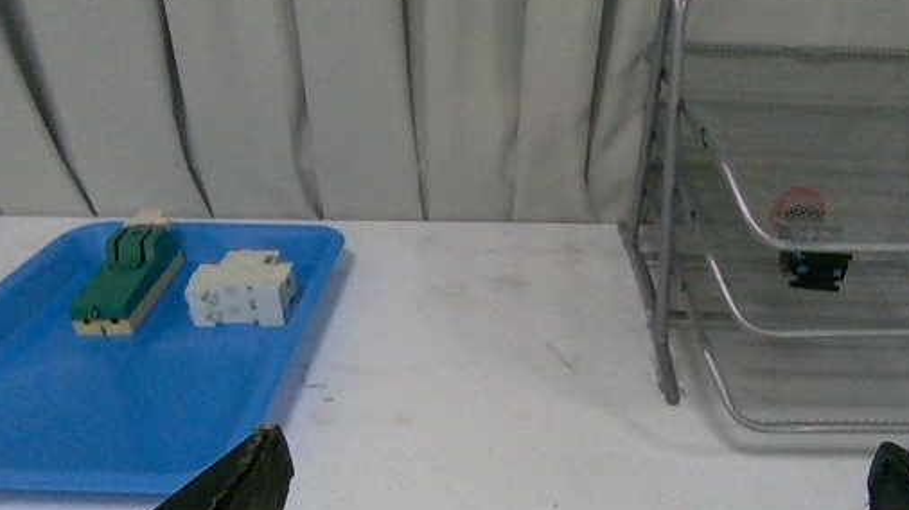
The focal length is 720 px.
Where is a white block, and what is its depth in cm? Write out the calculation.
Pixel: (243, 293)
Opposite edges: (185, 289), (297, 289)
Size in pixels = 297 - 185 = 112 px
Real size ≈ 8.5 cm
Depth = focal length · real size / size in pixels = 720 · 8.5 / 112 = 54.6 cm
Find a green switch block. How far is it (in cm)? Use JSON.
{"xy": [126, 275], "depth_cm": 59.0}
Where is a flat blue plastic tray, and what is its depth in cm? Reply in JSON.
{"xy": [90, 383], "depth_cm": 51.6}
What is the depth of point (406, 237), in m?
0.72
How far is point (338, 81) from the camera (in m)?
0.65
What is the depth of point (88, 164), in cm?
70.3
